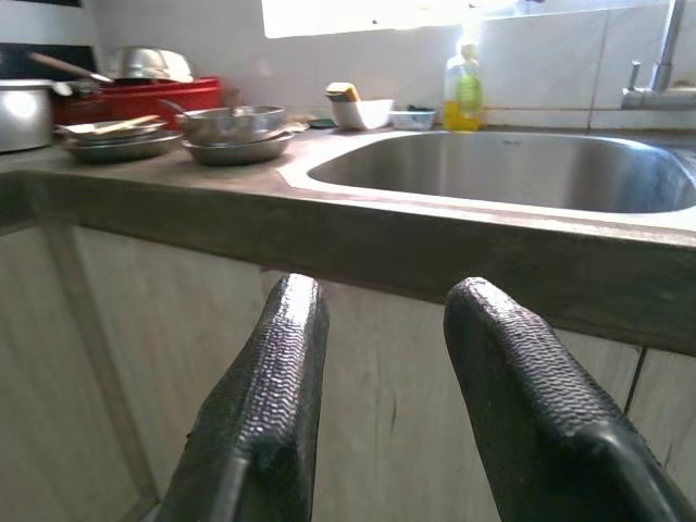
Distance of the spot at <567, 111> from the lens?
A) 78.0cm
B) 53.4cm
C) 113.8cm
A
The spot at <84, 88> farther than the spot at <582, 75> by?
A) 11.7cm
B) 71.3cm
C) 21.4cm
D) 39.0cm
C
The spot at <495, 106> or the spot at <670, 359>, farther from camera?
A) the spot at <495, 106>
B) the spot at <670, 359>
A
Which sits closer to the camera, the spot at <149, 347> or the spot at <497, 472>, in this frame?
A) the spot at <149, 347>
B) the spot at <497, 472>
B
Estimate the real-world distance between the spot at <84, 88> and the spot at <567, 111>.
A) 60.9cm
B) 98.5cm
B
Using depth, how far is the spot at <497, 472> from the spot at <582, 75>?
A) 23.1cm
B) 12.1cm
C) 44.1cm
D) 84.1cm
D
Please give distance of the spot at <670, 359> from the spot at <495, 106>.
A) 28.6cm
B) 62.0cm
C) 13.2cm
B
